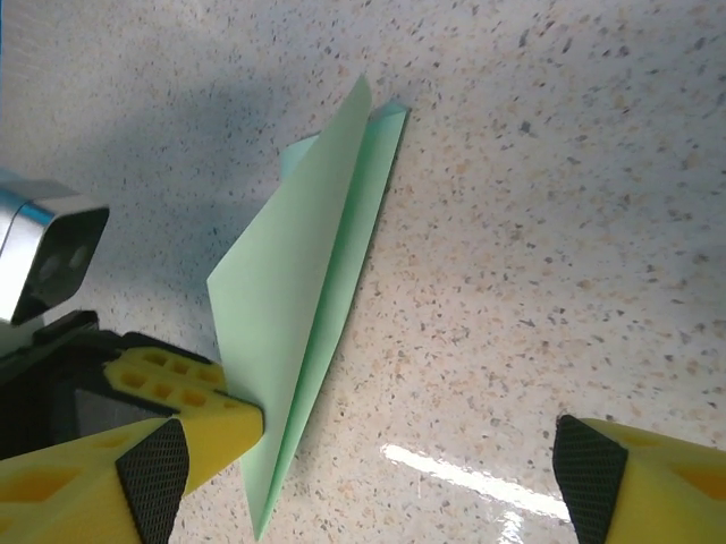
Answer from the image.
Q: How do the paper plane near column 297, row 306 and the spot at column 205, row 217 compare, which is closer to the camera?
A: paper plane near column 297, row 306
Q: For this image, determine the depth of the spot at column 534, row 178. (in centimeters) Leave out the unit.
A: 15.3
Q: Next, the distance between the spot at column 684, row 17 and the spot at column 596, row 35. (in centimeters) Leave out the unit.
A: 2.3
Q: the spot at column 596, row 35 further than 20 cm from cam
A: no
